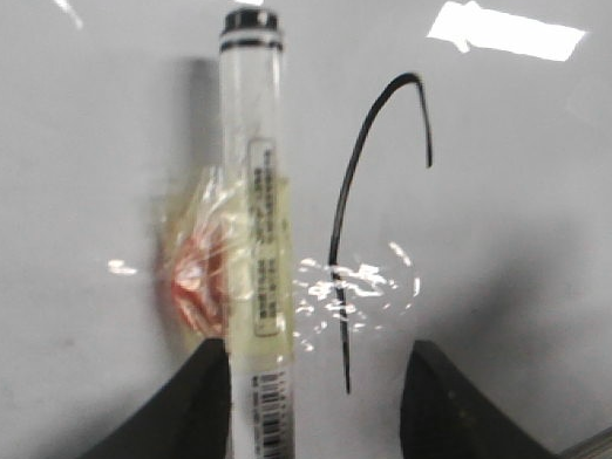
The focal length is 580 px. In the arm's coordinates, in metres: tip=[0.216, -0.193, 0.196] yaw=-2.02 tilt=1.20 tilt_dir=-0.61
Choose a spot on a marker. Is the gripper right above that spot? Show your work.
Marker: at (255, 217)
Going straight down, the gripper lands at: (300, 402)
Gap right in the image ≈ -0.022 m
Gap up in the image ≈ 0.023 m
Image right, in the arm's axes = (cos(yaw), sin(yaw)) = (cos(-2.02), sin(-2.02)) = (-0.434, -0.901)
Image up, in the arm's axes = (-sin(yaw), cos(yaw)) = (0.901, -0.434)
Move = gap right × image right + gap up × image up = -0.022 × (-0.434, -0.901) + 0.023 × (0.901, -0.434) = (0.030, 0.010) m
New position = tip + move = (0.216, -0.193) + (0.030, 0.010) = (0.246, -0.183) m
Length of the move = √(0.030² + 0.010²) = 0.032 m
Lined up (within 0.02 m)? 0.032 ≥ 0.02, so no
